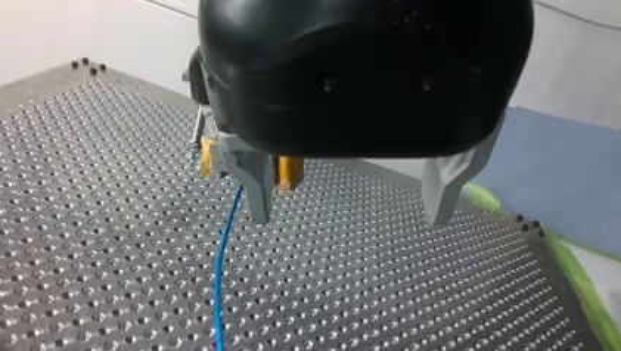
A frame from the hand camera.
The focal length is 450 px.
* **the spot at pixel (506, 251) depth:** 64.6 cm
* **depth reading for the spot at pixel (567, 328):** 52.4 cm
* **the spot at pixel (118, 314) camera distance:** 34.3 cm
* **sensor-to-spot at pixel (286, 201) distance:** 56.5 cm
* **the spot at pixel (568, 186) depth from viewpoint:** 92.9 cm
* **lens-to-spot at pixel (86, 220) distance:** 41.8 cm
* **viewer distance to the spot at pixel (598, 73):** 87.9 cm
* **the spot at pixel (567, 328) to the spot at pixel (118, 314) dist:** 49.0 cm
